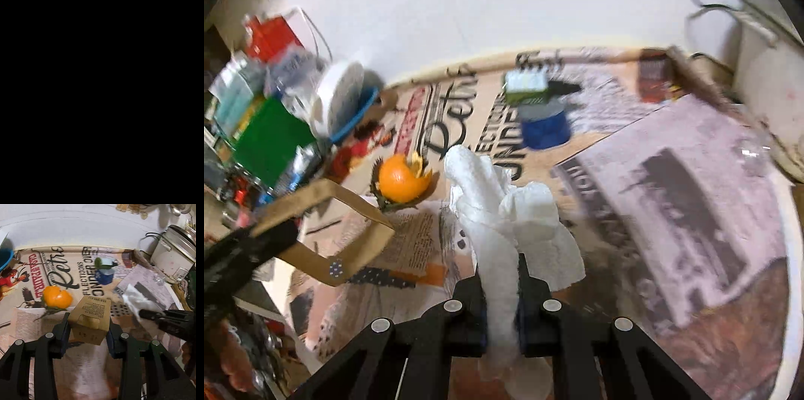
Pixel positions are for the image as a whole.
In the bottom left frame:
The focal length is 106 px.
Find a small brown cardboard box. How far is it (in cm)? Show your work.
Location: (89, 317)
Endpoints: (69, 314), (109, 323)
Size in the image = √((109 - 69)² + (323 - 314)²) = 41 px
Real size ≈ 3.9 cm
Distance from the camera = focal length × real size / size in the image = 106 × 3.9 / 41 = 10.1 cm
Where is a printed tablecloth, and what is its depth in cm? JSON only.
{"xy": [56, 274], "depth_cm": 35.8}
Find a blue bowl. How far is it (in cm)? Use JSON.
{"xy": [0, 263], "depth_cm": 29.8}
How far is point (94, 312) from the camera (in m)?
0.108
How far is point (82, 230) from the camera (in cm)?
40.0
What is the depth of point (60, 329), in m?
0.085
